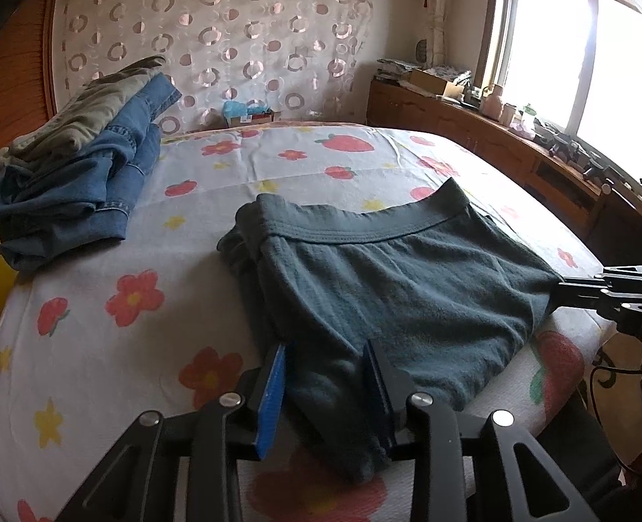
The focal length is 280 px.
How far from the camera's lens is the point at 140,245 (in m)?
0.180

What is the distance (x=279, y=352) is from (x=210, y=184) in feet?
0.683

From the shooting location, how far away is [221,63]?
1.441m

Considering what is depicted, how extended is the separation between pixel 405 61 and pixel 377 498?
2613 mm

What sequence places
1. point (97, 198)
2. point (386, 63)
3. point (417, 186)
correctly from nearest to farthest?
point (97, 198) < point (417, 186) < point (386, 63)

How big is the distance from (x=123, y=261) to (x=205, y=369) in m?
0.115

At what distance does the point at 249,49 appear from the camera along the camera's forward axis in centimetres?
144.5

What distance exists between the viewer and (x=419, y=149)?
40.3 cm

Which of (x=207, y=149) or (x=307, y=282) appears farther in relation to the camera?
(x=207, y=149)

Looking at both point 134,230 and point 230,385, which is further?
point 134,230

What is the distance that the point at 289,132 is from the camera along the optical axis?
0.393 meters

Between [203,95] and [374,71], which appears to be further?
[374,71]

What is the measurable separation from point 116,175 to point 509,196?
0.478 meters

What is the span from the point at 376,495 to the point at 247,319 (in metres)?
0.110

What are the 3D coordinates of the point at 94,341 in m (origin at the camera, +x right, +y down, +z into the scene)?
(-0.135, 0.045, 0.117)

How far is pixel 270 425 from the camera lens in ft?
0.240

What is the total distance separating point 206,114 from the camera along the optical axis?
1.642 m

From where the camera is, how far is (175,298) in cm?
14.8

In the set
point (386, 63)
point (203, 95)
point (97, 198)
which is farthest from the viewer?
point (386, 63)

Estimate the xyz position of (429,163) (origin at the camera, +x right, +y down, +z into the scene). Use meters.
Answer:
(0.153, -0.141, 0.355)

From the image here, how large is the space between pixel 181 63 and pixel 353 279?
200.8 centimetres

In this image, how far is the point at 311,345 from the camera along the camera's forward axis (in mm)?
114

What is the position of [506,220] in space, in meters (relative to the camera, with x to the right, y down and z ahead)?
(0.214, -0.050, 0.265)
